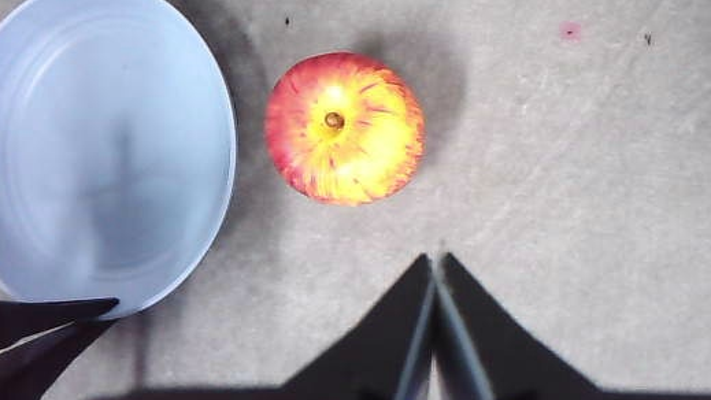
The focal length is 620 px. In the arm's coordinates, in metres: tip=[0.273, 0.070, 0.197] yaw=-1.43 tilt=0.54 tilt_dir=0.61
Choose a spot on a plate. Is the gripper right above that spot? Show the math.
Plate: at (100, 144)
Going straight down, the gripper lands at: (532, 240)
Error right in the image ≈ -0.274 m
Error up in the image ≈ 0.055 m
Image right, in the arm's axes = (cos(yaw), sin(yaw)) = (cos(-1.43), sin(-1.43)) = (0.140, -0.990)
Image up, in the arm's axes = (-sin(yaw), cos(yaw)) = (0.990, 0.140)
Move = error right * image right + error up * image up = -0.274 * (0.140, -0.990) + 0.055 * (0.990, 0.140) = (0.016, 0.279) m
Goal = tip + move = (0.273, 0.070) + (0.016, 0.279) = (0.289, 0.349) m
Length of the move = sqrt(0.016^2 + 0.279^2) = 0.279 m
Lined up (within 0.02 m)? 0.279 >= 0.02, so no
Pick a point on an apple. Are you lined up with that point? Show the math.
Apple: at (345, 128)
Going straight down, the gripper lands at: (532, 240)
Error right in the image ≈ -0.079 m
Error up in the image ≈ 0.052 m
Image right, in the arm's axes = (cos(yaw), sin(yaw)) = (cos(-1.43), sin(-1.43)) = (0.140, -0.990)
Image up, in the arm's axes = (-sin(yaw), cos(yaw)) = (0.990, 0.140)
Move = error right * image right + error up * image up = -0.079 * (0.140, -0.990) + 0.052 * (0.990, 0.140) = (0.040, 0.085) m
Goal = tip + move = (0.273, 0.070) + (0.040, 0.085) = (0.313, 0.155) m
Length of the move = sqrt(0.040^2 + 0.085^2) = 0.094 m
Lined up (within 0.02 m)? 0.094 >= 0.02, so no
